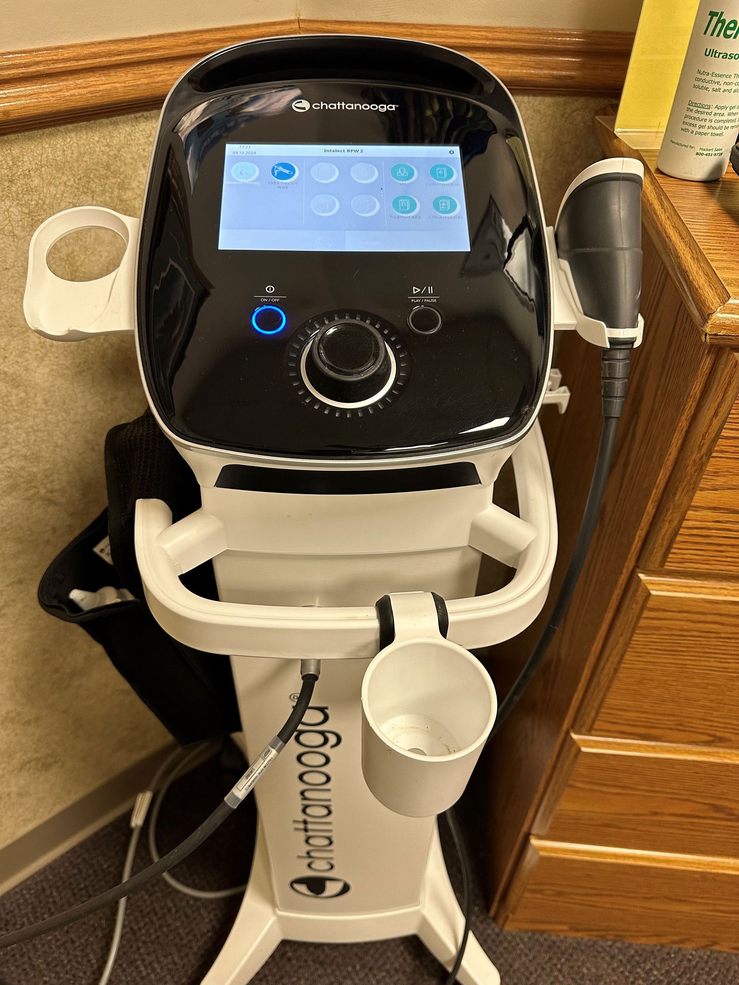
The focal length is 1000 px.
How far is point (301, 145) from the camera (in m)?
0.68
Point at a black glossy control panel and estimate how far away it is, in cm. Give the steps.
Location: (342, 304)
Opposite edges: (141, 284), (546, 298)
Apparent span = √((546 - 141)² + (298 - 284)²) = 405 px
Physical span ≈ 26.2 cm
Distance = focal length · physical span / apparent span = 1000 · 26.2 / 405 = 64.7 cm
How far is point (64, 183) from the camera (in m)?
0.83
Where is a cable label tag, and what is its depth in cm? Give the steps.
Location: (254, 772)
Opposite edges: (229, 806), (281, 740)
Apparent span = √((281 - 229)² + (806 - 740)²) = 84 px
Physical span ≈ 5.9 cm
Distance = focal length · physical span / apparent span = 1000 · 5.9 / 84 = 70.2 cm
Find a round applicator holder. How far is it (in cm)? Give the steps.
Location: (423, 710)
Opposite edges: (421, 817), (423, 592)
Apparent span = √((423 - 421)² + (817 - 592)²) = 225 px
Physical span ≈ 14.4 cm
Distance = focal length · physical span / apparent span = 1000 · 14.4 / 225 = 64.0 cm
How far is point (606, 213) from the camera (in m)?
0.66
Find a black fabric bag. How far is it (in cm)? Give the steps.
Location: (130, 621)
Opposite edges: (109, 433), (180, 743)
Apparent span = √((180 - 109)² + (743 - 433)²) = 318 px
Physical span ≈ 27.3 cm
Distance = focal length · physical span / apparent span = 1000 · 27.3 / 318 = 85.8 cm
